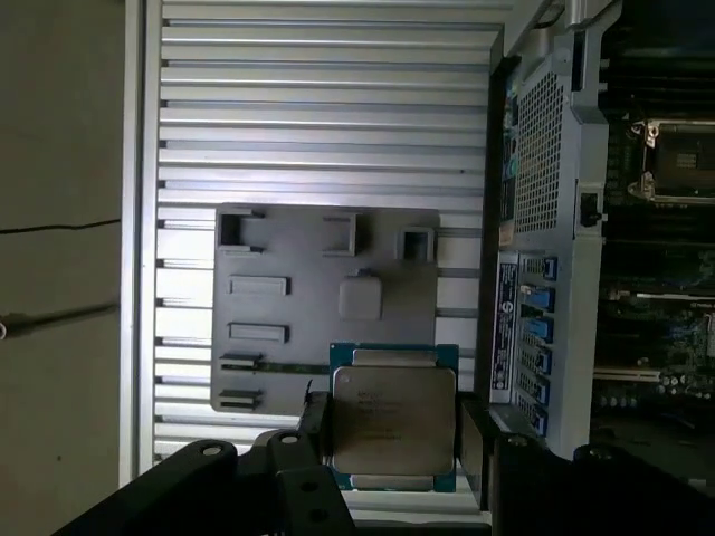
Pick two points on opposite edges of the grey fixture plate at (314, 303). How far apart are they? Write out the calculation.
Physical size ≈ 21.6 cm
Edges: (214, 307), (434, 314)
Size in pixels = sqrt((434 - 214)^2 + (314 - 307)^2) = 220 px
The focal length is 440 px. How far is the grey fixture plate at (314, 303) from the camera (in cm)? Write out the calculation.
Depth = focal length * physical size / size in pixels = 440 * 21.6 / 220 = 43.2 cm
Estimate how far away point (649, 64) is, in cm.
39.6
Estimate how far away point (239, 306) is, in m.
0.433
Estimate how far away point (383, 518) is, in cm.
44.4
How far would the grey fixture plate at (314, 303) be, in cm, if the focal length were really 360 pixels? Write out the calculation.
Depth = focal length * physical size / size in pixels = 360 * 21.6 / 220 = 35.3 cm
